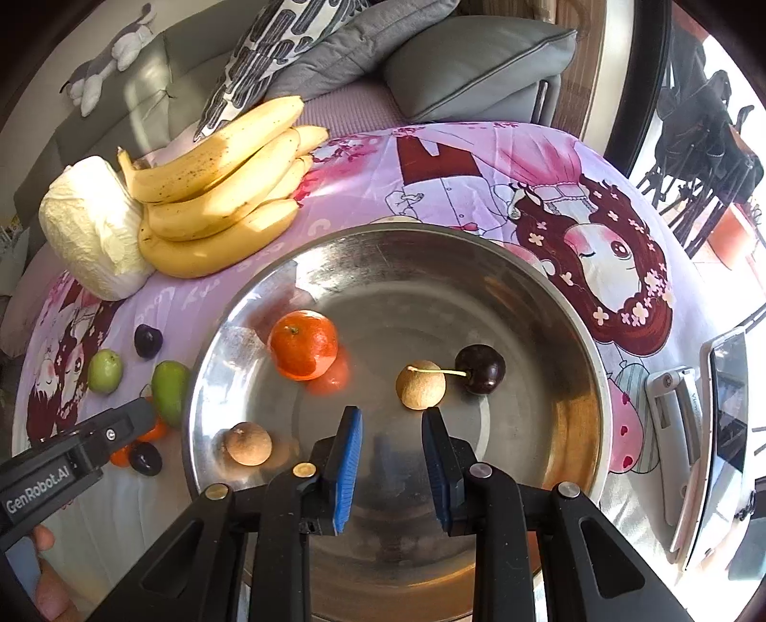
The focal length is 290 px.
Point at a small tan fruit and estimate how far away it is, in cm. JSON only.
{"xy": [419, 389], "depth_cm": 14.9}
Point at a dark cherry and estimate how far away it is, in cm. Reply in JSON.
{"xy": [479, 361], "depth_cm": 14.7}
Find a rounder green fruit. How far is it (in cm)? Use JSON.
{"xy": [171, 374], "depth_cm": 15.9}
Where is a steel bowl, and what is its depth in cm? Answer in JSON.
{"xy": [405, 292], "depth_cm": 19.4}
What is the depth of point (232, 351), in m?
0.169
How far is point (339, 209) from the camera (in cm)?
24.3
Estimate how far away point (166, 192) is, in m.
0.175
